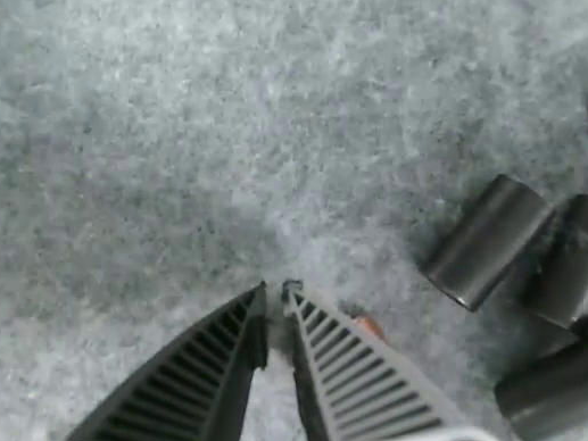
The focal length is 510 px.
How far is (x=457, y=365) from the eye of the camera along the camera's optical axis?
0.482ft

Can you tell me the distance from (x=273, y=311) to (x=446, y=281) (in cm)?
5.0

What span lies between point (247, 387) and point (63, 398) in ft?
0.232

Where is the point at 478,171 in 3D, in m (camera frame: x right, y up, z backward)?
(0.053, 0.014, -0.148)

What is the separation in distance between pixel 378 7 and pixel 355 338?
98 millimetres

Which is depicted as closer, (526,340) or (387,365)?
(387,365)

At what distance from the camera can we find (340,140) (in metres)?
0.151

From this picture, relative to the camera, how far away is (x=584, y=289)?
0.131m

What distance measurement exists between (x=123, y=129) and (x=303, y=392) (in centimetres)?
9.6

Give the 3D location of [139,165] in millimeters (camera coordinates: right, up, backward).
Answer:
(-47, 17, -155)

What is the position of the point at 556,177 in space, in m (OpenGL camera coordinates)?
(0.074, 0.012, -0.146)

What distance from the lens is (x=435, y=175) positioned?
14.9 centimetres

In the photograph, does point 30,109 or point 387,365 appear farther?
point 30,109

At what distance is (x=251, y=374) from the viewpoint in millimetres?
122

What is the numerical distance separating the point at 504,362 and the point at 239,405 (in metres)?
0.081

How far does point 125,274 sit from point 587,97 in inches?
5.64

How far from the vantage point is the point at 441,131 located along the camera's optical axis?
14.9 centimetres

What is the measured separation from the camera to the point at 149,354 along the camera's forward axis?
15.3 centimetres

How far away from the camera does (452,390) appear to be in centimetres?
14.7

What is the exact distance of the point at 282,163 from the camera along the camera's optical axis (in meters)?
0.152

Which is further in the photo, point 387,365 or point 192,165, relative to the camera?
point 192,165
